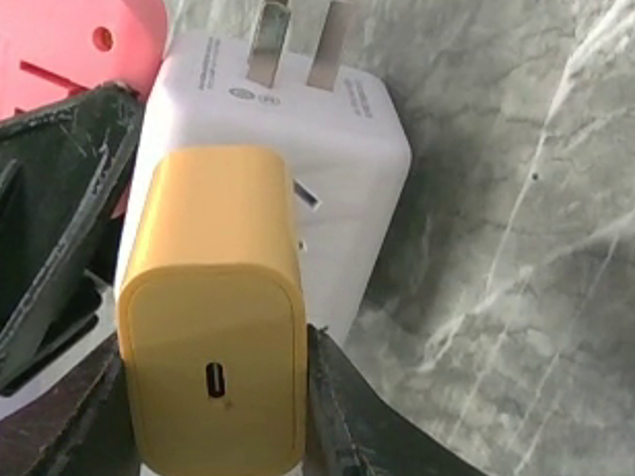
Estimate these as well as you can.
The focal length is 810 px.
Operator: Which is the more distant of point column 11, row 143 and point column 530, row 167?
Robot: Point column 11, row 143
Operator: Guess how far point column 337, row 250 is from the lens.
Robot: Approx. 7.3 inches
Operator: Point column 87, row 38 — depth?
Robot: Approx. 7.4 inches
